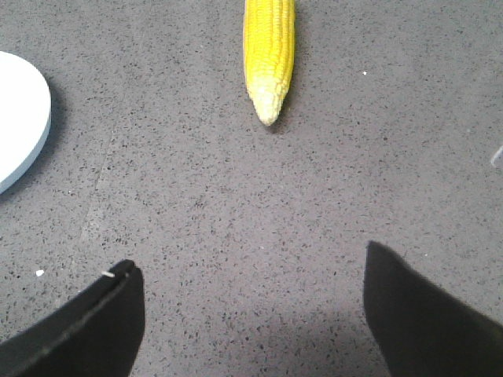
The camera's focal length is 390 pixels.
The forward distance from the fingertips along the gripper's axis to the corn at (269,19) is 28 centimeters.
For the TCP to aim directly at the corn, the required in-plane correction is 1 centimeter right and 8 centimeters up.
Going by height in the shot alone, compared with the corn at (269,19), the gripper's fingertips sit lower.
